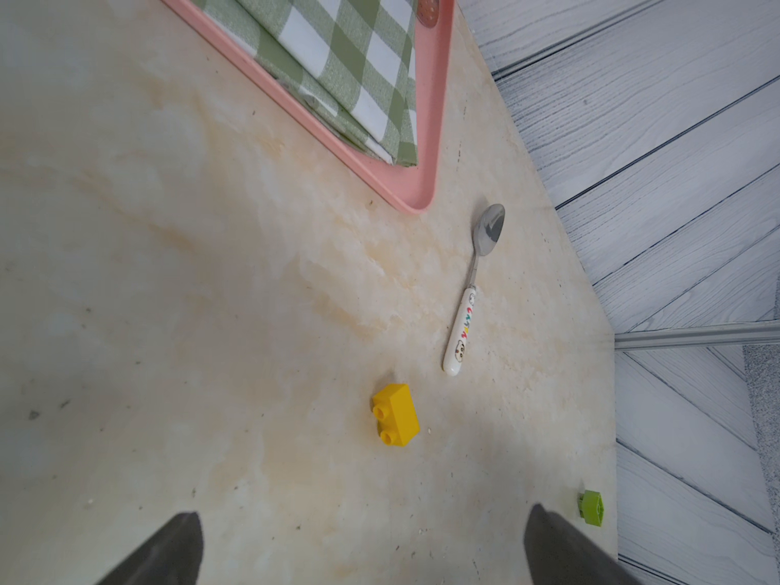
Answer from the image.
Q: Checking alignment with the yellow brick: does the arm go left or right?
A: Right.
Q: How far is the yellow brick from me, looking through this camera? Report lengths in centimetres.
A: 21.3cm.
